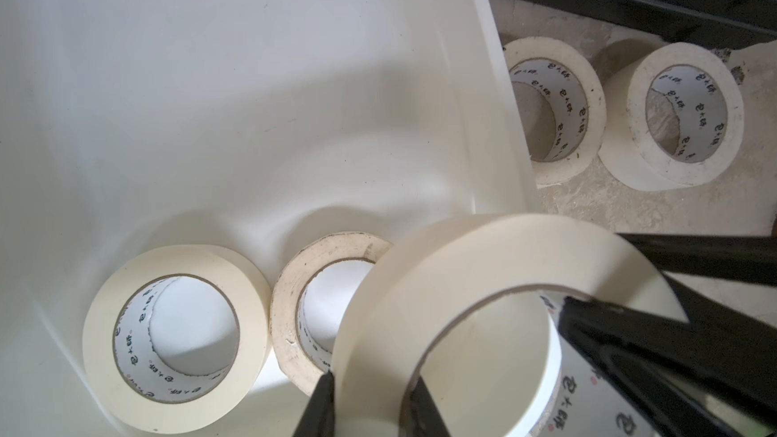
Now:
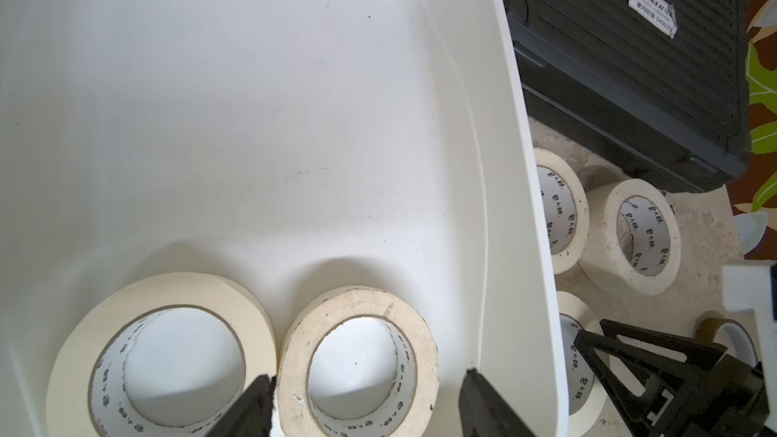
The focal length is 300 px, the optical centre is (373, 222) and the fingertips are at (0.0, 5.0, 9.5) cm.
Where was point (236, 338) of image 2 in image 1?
[225, 297]
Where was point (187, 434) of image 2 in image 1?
[208, 381]
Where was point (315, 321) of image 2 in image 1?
[295, 272]
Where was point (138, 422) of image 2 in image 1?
[168, 374]
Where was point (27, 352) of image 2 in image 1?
[62, 329]
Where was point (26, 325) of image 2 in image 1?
[55, 308]
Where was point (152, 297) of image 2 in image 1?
[147, 271]
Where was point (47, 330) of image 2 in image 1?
[75, 310]
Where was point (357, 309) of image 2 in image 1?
[335, 254]
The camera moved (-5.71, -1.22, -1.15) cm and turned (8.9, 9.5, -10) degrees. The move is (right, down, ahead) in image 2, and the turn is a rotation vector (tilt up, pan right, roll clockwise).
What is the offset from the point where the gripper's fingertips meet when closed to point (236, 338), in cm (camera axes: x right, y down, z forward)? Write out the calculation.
Same point in image 1: (225, 297)
Lens distortion: small
Without the rotation = (225, 297) rotated by (-8.9, -9.5, 10) degrees = (130, 324)
Parallax in x = 130 − 236 = -106 px
Pixels from centre = 130 − 373 = -243 px
Depth = (focal length × move right − pixels from centre × move ahead) ÷ parallax = (300 × (-5.71) − (-243) × (-1.15)) ÷ (-106) = (-1713 − 279.45) ÷ (-106) = -1992.45 ÷ (-106) = 18.8 cm
Right of the camera ≈ -8.6 cm
Down from the camera ≈ 6.8 cm
Offset = (right, down, depth) − fingertips = (-8.6, 6.8, 18.8) − (0.0, 5.0, 9.5) = (-8.6, 1.8, 9.3) cm
Between the fingers? no
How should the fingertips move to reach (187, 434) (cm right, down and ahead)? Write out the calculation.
Same point in image 1: (208, 381)
Lens distortion: small
Without the rotation = (208, 381) rotated by (-8.9, -9.5, 10) degrees = (76, 429)
Parallax in x = 76 − 187 = -111 px
Pixels from centre = 76 − 373 = -297 px
Depth = (focal length × move right − pixels from centre × move ahead) ÷ parallax = (300 × (-5.71) − (-297) × (-1.15)) ÷ (-111) = (-1713 − 341.55) ÷ (-111) = -2054.55 ÷ (-111) = 18.5 cm
Right of the camera ≈ -11.5 cm
Down from the camera ≈ 12.3 cm
Offset = (right, down, depth) − fingertips = (-11.5, 12.3, 18.5) − (0.0, 5.0, 9.5) = (-11.5, 7.3, 9.0) cm
Between the fingers? no
